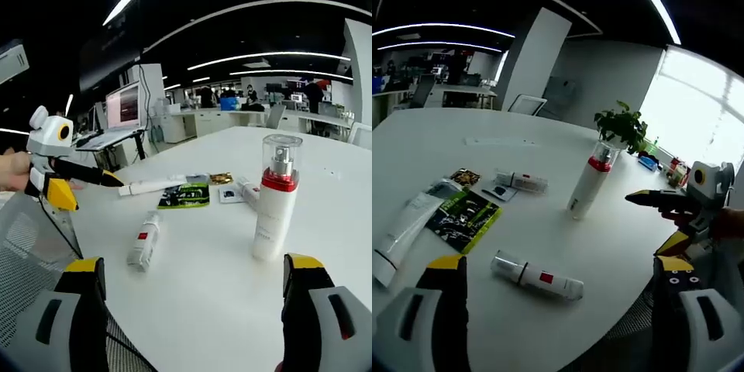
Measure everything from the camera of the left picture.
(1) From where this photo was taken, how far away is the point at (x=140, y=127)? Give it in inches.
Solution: 28.4 inches.
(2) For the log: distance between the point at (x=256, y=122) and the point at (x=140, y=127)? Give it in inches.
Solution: 109.0 inches.
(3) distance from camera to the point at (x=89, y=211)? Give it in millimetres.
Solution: 401 millimetres.
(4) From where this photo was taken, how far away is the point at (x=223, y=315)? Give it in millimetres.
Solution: 144 millimetres.
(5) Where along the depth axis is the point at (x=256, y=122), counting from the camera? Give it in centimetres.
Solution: 278.7 centimetres.
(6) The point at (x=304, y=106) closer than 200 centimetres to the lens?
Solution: No.
